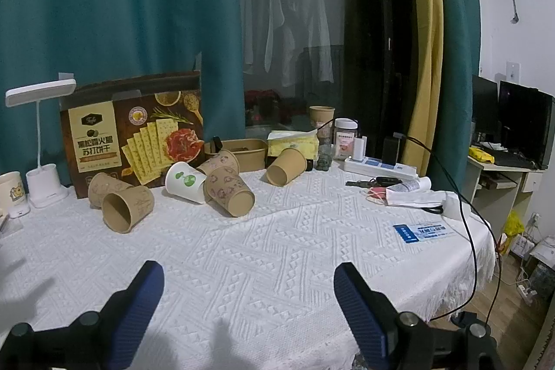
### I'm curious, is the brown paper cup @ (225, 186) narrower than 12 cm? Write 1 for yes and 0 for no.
1

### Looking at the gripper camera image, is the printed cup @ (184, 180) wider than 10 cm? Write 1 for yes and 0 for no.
0

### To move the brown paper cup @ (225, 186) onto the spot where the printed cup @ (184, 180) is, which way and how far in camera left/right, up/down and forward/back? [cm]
8.4 cm to the left, 1.2 cm up, 4.3 cm forward

